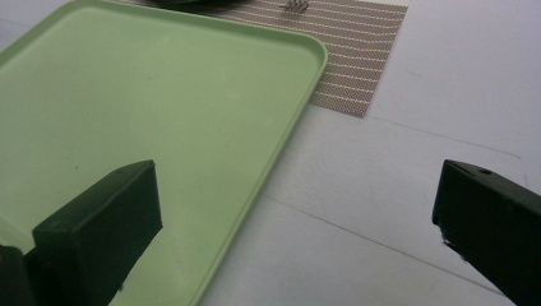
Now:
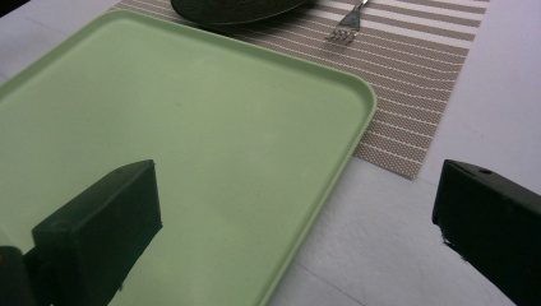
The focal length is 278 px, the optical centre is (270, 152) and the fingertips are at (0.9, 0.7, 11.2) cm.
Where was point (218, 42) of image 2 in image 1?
[183, 20]
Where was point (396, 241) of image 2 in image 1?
[350, 168]
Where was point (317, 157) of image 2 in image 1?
[277, 108]
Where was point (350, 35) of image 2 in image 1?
[304, 4]
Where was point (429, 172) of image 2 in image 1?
[376, 110]
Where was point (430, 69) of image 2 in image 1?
[375, 26]
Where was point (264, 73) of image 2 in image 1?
[227, 43]
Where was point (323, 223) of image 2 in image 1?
[287, 162]
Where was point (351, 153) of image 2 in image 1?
[307, 99]
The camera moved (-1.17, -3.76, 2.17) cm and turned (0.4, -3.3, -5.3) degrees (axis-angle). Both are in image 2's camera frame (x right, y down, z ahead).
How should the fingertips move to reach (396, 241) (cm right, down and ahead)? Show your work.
Match in image 1: (350, 168)
Lens distortion: small
Corrected for the turn = (350, 168) rotated by (-0.4, 3.3, 5.3) degrees = (366, 178)
Disparity in y = 178 - 241 = -63 px
Pixels from centre = 178 - 152 = 26 px
Depth = (focal length × move down - pixels from centre × move ahead) / disparity = (278 × (-3.76) - 26 × 2.17) / (-63) = (-1045.28 - 56.42) / (-63) = -1101.7 / (-63) = 17.5 cm
Right of the camera = (x - centre x) × depth / focal length = (396 - 270) × 17.5 / 278 = 7.9 cm
Down from the camera = (y - centre y) × depth / focal length = (241 - 152) × 17.5 / 278 = 5.6 cm
Offset = (right, down, depth) - fingertips = (7.9, 5.6, 17.5) - (0.9, 0.7, 11.2) = (7.0, 4.9, 6.3) cm
Is that point where the fingertips would close? no
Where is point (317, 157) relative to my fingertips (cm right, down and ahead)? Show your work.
Match in image 1: (277, 108)
Lens distortion: small
Corrected for the turn = (277, 108) rotated by (-0.4, 3.3, 5.3) degrees = (297, 111)
Disparity in y = 111 - 157 = -46 px
Pixels from centre = 111 - 152 = -41 px
Depth = (focal length × move down - pixels from centre × move ahead) / disparity = (278 × (-3.76) - (-41) × 2.17) / (-46) = (-1045.28 - (-88.97)) / (-46) = -956.31 / (-46) = 20.8 cm
Right of the camera = (x - centre x) × depth / focal length = (317 - 270) × 20.8 / 278 = 3.5 cm
Down from the camera = (y - centre y) × depth / focal length = (157 - 152) × 20.8 / 278 = 0.4 cm
Offset = (right, down, depth) - fingertips = (3.5, 0.4, 20.8) - (0.9, 0.7, 11.2) = (2.6, -0.3, 9.6) cm
Is that point where the fingertips would close? no
